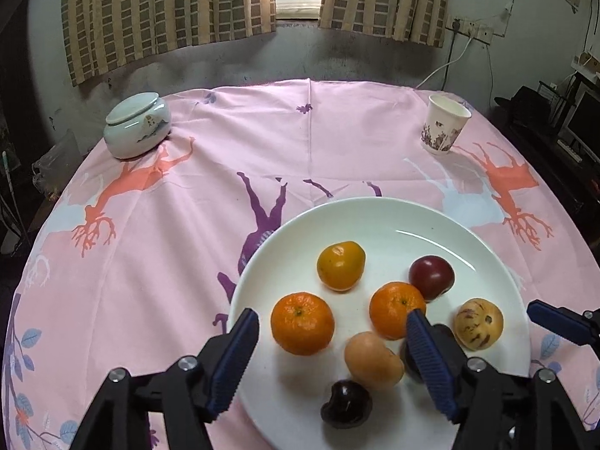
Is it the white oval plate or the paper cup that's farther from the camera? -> The paper cup.
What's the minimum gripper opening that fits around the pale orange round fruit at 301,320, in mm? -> 44 millimeters.
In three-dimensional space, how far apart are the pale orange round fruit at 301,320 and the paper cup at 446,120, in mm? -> 343 millimeters.
